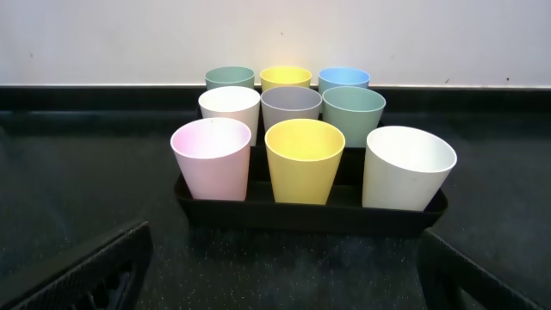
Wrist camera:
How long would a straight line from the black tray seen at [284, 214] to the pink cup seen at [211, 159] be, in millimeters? 88 millimeters.
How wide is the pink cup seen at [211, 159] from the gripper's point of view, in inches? 2.8 inches.
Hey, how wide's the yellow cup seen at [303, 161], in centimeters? 6.6 centimeters.
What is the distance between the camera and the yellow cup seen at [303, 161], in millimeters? 244 millimeters.
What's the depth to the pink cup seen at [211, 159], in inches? 9.9 inches.
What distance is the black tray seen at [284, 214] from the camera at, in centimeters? 27.2 centimeters.
